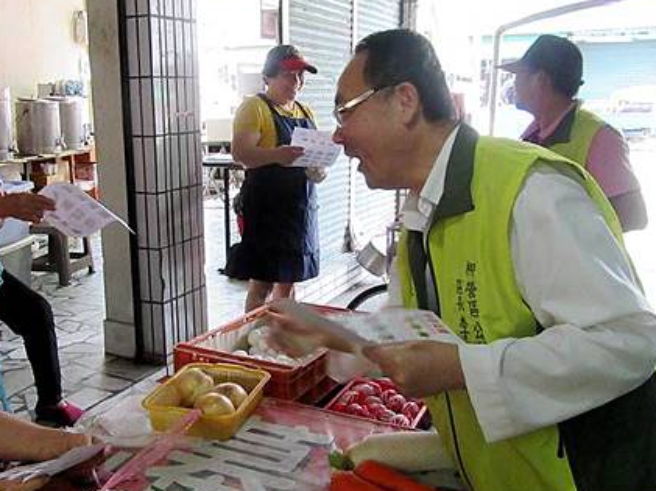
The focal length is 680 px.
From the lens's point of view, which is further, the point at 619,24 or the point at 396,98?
the point at 619,24

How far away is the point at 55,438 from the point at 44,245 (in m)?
5.30

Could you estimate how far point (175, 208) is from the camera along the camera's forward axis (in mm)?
3739

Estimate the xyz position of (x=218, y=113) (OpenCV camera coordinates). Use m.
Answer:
(-2.08, -2.52, 12.84)

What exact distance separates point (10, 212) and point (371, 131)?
1721mm

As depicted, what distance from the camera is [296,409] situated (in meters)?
1.76

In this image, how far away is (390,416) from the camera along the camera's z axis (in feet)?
6.14

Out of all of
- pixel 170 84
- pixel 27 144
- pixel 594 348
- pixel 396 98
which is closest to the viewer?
pixel 594 348

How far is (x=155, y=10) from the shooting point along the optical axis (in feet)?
11.2

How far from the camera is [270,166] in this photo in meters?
3.67

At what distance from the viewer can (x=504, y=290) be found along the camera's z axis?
3.90ft

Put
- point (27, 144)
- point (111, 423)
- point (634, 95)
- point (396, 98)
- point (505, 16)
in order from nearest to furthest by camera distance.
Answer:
1. point (396, 98)
2. point (111, 423)
3. point (27, 144)
4. point (505, 16)
5. point (634, 95)

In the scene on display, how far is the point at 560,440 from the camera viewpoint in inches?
46.1

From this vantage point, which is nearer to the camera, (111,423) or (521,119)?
(111,423)

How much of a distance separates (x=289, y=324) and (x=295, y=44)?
3.92 m

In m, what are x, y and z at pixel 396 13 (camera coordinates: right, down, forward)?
(0.73, -2.48, 7.35)

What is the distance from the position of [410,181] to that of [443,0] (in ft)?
27.9

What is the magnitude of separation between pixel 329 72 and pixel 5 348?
3.25m

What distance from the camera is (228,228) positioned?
6099mm

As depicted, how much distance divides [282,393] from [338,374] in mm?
395

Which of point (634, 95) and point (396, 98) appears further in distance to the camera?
point (634, 95)

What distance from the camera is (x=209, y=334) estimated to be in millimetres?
2236

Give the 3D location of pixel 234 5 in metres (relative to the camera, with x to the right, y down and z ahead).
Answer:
(-1.70, -4.36, 12.26)
